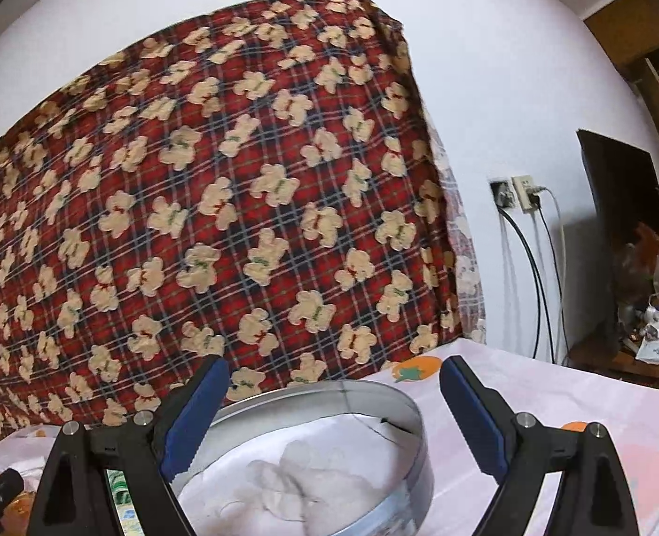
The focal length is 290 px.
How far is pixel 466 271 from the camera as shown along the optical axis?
483mm

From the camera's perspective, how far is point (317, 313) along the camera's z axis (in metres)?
0.468

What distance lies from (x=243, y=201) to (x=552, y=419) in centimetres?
50.0

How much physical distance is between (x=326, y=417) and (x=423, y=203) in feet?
1.294

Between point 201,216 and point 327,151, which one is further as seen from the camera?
point 327,151

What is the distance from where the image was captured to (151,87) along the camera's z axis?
41.1cm

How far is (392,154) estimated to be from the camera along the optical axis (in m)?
0.495

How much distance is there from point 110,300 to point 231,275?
222mm

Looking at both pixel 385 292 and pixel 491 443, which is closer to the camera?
pixel 491 443

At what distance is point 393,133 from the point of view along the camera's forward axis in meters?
0.496

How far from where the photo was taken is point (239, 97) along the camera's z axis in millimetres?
442

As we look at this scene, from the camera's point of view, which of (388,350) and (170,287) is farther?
(388,350)

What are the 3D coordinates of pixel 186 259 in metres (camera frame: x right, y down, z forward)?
(-0.216, -0.014, 0.400)

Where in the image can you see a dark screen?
(622,199)

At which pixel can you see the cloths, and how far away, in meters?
(311,481), 0.188 meters

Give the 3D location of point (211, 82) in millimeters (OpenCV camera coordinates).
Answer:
(-211, -334, 407)

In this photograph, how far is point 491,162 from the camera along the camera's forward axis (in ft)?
1.891

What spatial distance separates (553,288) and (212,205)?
80.4 centimetres

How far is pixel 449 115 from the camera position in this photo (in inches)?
22.12
